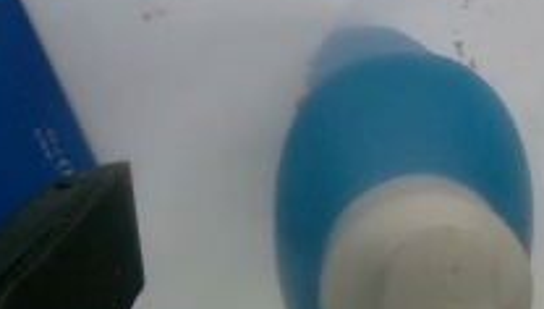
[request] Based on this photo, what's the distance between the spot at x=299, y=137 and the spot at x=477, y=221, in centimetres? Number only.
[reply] 4
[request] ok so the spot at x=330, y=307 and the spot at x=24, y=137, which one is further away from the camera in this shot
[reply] spot at x=24, y=137
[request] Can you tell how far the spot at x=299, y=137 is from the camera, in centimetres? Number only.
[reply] 11
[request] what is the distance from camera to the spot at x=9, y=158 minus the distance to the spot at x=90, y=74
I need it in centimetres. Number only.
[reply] -5
